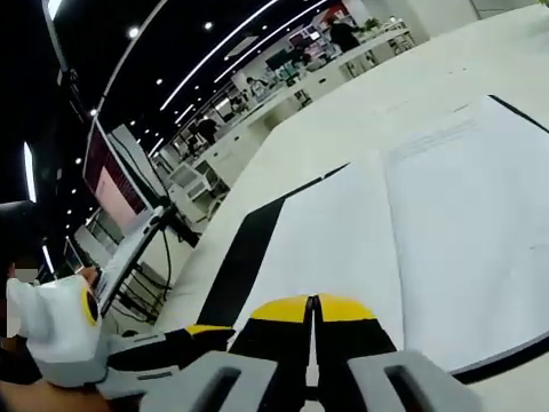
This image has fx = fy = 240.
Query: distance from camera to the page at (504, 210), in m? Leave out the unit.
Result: 0.116
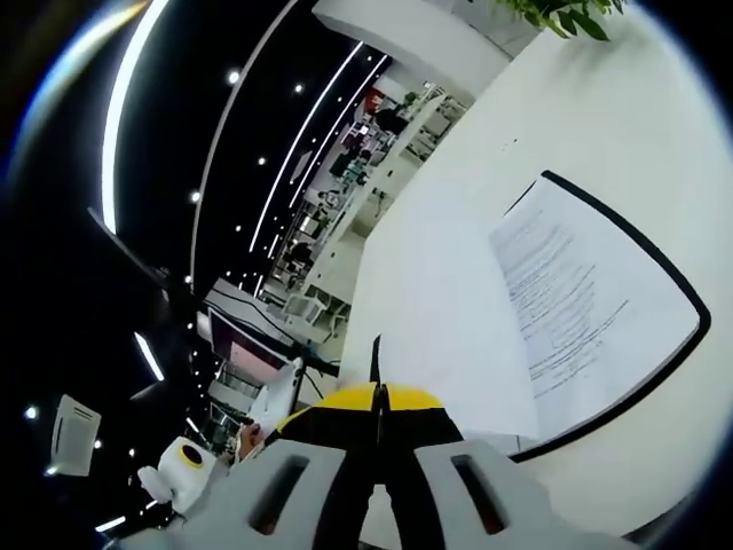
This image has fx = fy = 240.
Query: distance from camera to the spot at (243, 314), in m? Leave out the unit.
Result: 4.243
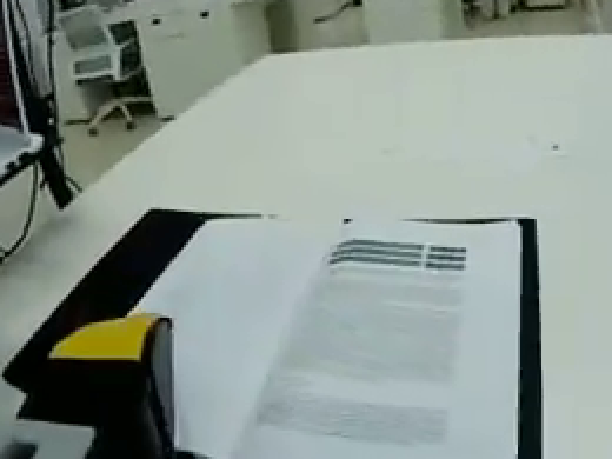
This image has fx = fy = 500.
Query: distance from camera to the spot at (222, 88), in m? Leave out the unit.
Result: 1.091
